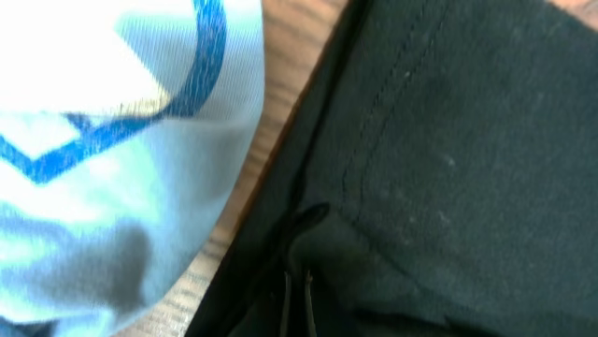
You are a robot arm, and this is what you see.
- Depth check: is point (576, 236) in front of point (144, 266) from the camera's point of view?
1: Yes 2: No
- 2
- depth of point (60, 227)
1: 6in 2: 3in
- 2
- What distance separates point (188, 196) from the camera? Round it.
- 3in
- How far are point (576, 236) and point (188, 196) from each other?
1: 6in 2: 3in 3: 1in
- 1
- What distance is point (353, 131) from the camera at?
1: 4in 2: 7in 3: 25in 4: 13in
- 1
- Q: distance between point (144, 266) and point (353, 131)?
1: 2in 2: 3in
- 2
